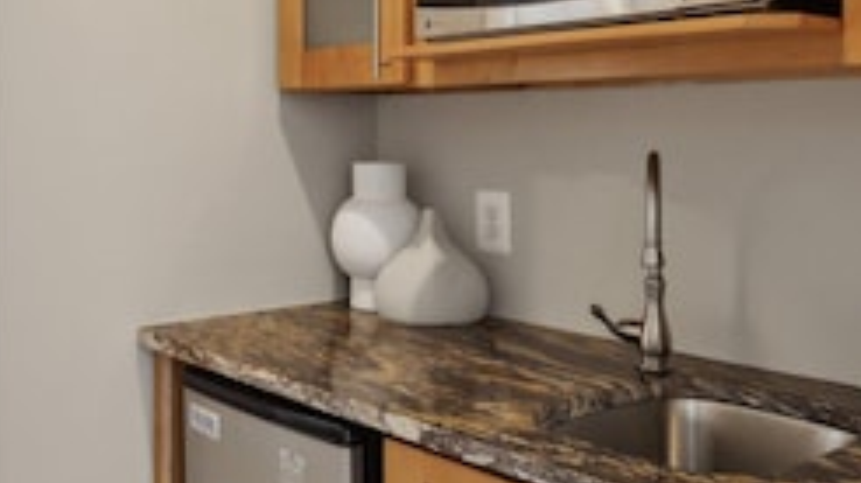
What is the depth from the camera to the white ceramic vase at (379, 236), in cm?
213.9
